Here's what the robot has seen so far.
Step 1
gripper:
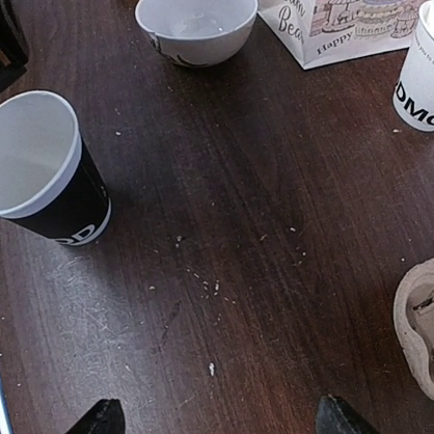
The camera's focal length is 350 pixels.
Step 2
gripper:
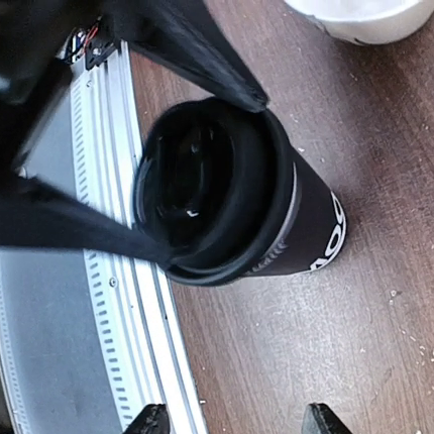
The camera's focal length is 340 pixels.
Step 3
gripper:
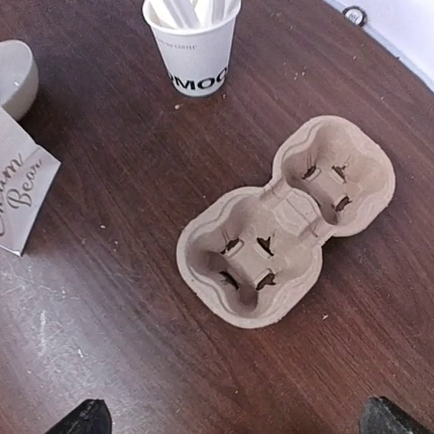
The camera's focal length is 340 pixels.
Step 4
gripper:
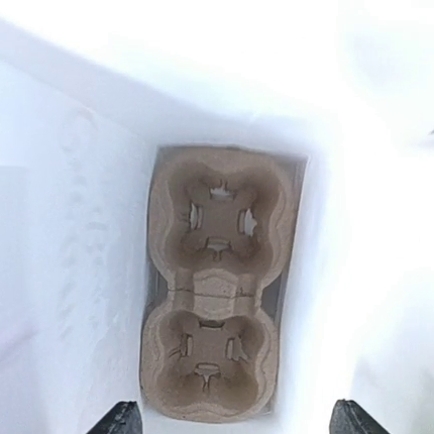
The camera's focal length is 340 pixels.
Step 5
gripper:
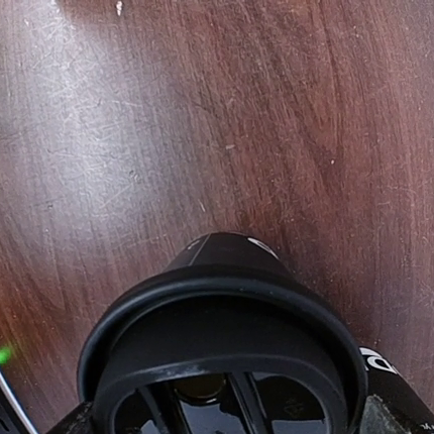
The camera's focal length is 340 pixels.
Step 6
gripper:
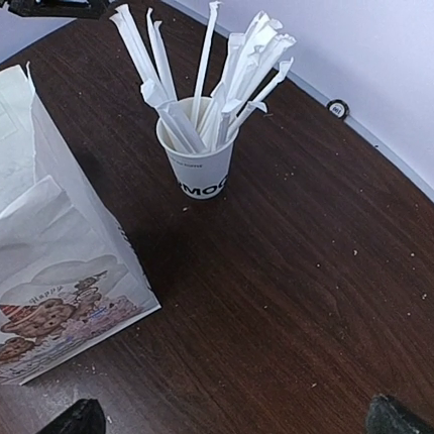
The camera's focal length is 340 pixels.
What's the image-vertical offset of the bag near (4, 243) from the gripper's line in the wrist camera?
Up: 1.1 inches
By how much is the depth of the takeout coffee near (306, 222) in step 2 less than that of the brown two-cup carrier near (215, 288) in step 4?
4.1 inches
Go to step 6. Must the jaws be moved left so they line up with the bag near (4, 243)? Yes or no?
Yes
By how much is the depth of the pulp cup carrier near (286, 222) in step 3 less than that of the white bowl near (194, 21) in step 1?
2.1 inches
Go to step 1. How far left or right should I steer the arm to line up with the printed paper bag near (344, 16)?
Right: 4.8 inches
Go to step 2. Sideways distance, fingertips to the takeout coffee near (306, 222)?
Right: 1.2 inches
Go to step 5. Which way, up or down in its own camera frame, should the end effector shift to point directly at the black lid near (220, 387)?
Up
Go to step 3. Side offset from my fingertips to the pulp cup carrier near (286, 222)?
Right: 1.7 inches
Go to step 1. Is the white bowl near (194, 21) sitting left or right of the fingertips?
Left
